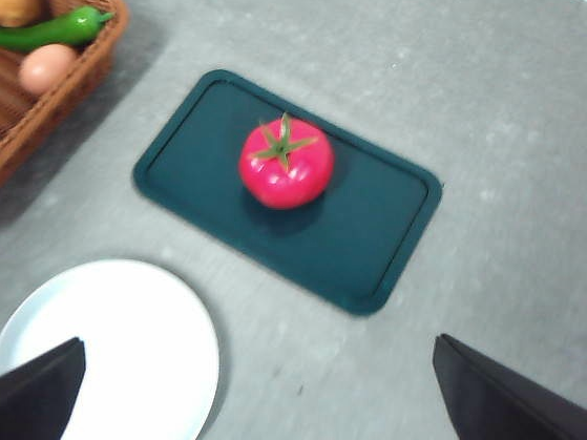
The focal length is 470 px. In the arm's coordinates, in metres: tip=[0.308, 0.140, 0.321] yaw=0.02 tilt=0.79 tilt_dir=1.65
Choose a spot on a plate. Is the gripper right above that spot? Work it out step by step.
Plate: at (116, 376)
Going straight down, the gripper lands at: (277, 415)
Offset right in the image ≈ -0.134 m
Offset up in the image ≈ 0.030 m
Image right, in the arm's axes = (cos(yaw), sin(yaw)) = (cos(0.02), sin(0.02)) = (1.000, 0.020)
Image up, in the arm's axes = (-sin(yaw), cos(yaw)) = (-0.020, 1.000)
Move = offset right × image right + offset up × image up = -0.134 × (1.000, 0.020) + 0.030 × (-0.020, 1.000) = (-0.135, 0.027) m
Target = tip + move = (0.308, 0.140) + (-0.135, 0.027) = (0.173, 0.167) m
Distance to move = √((-0.135)² + 0.027²) = 0.138 m
Lined up (within 0.02 m)? 0.138 ≥ 0.02, so no
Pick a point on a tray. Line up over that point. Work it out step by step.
Tray: at (377, 250)
Going straight down, the gripper lands at: (277, 415)
Offset right in the image ≈ 0.092 m
Offset up in the image ≈ 0.140 m
Image right, in the arm's axes = (cos(yaw), sin(yaw)) = (cos(0.02), sin(0.02)) = (1.000, 0.020)
Image up, in the arm's axes = (-sin(yaw), cos(yaw)) = (-0.020, 1.000)
Move = offset right × image right + offset up × image up = 0.092 × (1.000, 0.020) + 0.140 × (-0.020, 1.000) = (0.089, 0.142) m
Target = tip + move = (0.308, 0.140) + (0.089, 0.142) = (0.397, 0.282) m
Distance to move = √(0.089² + 0.142²) = 0.168 m
Lined up before the move (within 0.02 m)? 0.168 ≥ 0.02, so no
